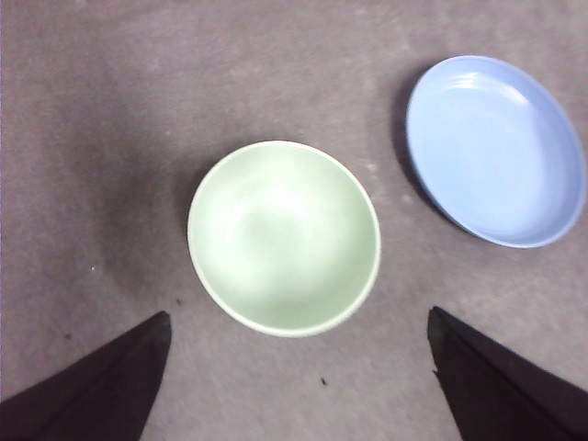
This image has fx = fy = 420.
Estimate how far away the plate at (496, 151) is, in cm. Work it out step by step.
Actual size ≈ 20.1 cm
Opposite edges: (434, 65), (556, 240)
Apparent size = sqrt((556 - 434)^2 + (240 - 65)^2) = 213 px
Depth = focal length * actual size / apparent size = 420 * 20.1 / 213 = 39.6 cm
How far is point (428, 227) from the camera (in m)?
0.386
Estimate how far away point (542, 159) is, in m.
0.435
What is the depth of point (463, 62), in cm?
42.1
